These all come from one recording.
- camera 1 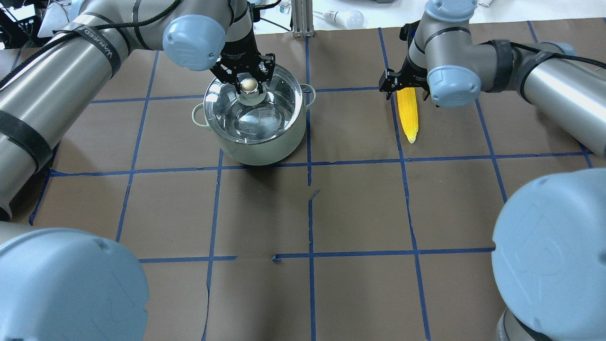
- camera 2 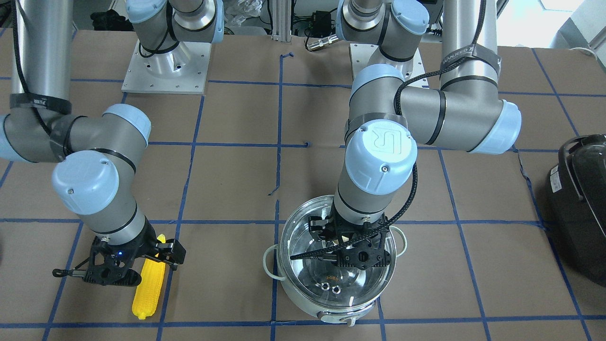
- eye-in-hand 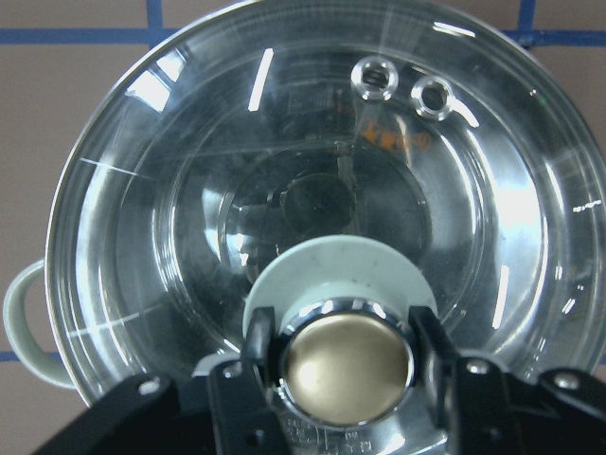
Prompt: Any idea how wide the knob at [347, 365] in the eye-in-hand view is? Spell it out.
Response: thirty-six millimetres

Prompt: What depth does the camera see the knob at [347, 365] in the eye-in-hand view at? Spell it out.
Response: one hundred thirty-four millimetres

